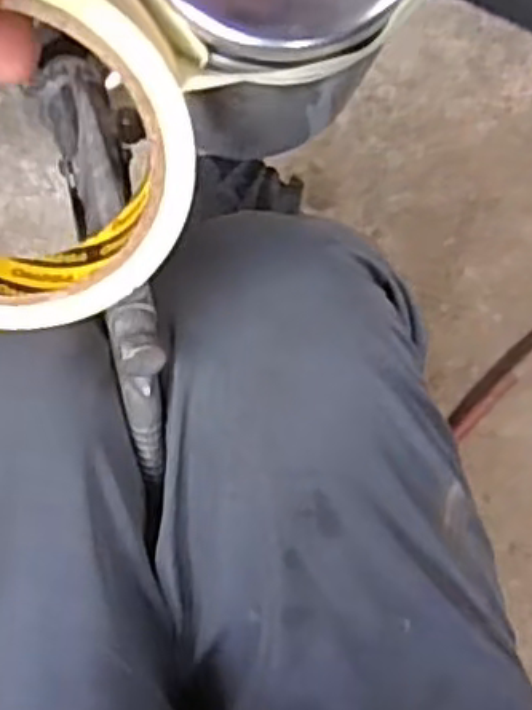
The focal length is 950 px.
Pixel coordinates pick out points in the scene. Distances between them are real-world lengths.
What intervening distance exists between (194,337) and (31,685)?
0.444 feet

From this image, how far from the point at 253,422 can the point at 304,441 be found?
1.9 centimetres

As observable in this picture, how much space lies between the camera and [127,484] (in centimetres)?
34.3

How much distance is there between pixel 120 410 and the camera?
1.107 ft

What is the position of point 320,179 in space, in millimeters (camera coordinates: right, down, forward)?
(41, -135, 767)

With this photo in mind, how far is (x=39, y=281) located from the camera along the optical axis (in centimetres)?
26.6

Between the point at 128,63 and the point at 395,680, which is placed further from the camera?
the point at 395,680

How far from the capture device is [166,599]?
0.35m

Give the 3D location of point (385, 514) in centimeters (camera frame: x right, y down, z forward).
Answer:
(4.3, 5.8, 34.3)

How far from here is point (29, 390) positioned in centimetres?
31.8

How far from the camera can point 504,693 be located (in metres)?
0.36

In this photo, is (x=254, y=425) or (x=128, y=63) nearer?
(x=128, y=63)

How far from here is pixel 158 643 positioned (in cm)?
35.3

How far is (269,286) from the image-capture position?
34.1cm

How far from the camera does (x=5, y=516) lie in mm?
315

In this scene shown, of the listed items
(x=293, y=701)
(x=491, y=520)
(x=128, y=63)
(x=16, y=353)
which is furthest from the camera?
(x=491, y=520)

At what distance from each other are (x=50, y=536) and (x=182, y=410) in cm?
6.5

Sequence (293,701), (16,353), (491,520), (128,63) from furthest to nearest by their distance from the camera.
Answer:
(491,520), (293,701), (16,353), (128,63)

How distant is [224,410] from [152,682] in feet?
0.36

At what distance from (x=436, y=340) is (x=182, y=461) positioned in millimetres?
465

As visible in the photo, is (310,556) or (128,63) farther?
(310,556)

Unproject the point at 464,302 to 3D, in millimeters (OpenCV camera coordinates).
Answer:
(156, -40, 777)

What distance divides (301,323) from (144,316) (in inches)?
2.63
